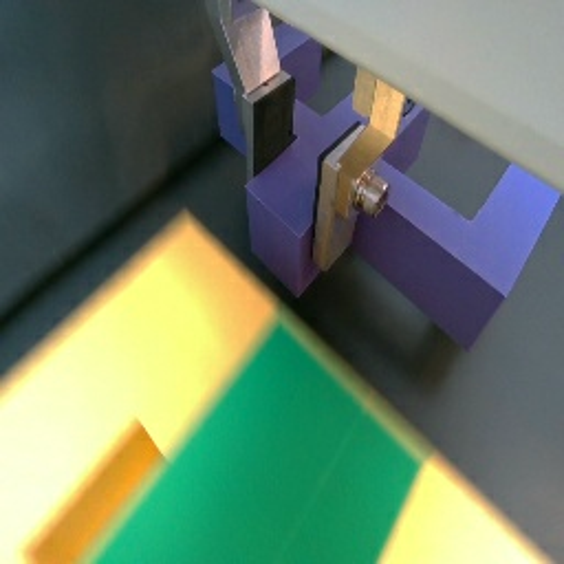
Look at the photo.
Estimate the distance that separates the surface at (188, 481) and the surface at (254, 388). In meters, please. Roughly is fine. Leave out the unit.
0.02

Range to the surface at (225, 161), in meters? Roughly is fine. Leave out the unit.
0.23

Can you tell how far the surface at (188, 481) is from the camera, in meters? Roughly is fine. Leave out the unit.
0.06

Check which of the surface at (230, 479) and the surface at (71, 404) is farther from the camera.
surface at (71, 404)

